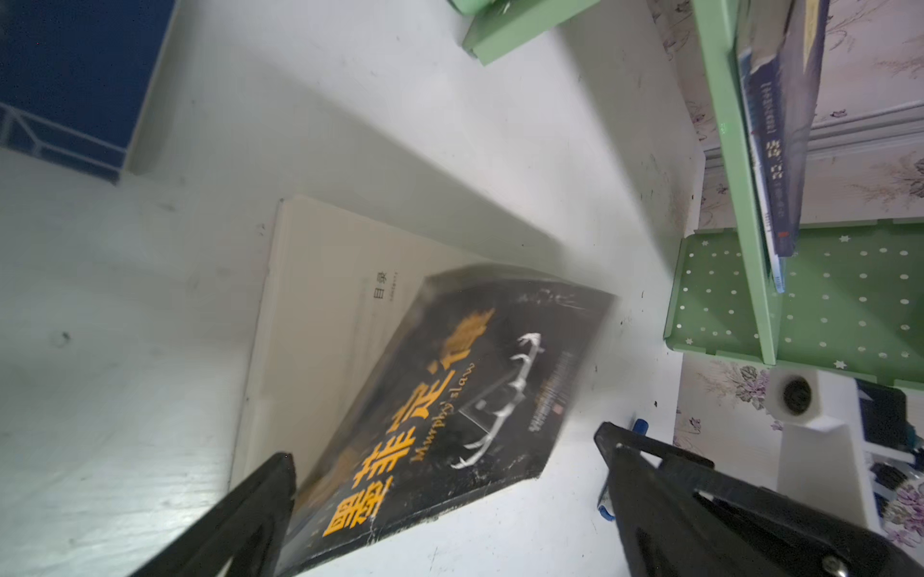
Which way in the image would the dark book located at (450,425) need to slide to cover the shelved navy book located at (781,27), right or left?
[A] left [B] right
B
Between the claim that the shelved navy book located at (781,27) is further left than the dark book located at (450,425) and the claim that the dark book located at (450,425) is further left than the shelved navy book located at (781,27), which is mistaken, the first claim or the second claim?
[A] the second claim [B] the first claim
B
